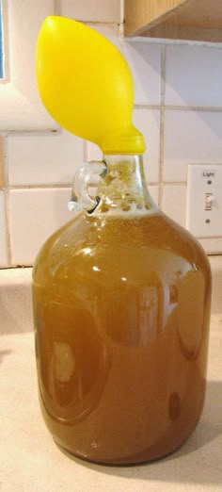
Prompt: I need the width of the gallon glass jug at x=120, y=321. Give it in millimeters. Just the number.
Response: 158

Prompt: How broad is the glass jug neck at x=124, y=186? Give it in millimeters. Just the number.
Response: 45

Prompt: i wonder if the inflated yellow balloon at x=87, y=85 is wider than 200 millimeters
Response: nope

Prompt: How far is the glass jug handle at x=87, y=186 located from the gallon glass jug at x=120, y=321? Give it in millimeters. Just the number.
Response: 133

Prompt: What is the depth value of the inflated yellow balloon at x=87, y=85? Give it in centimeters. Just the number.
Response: 62.1

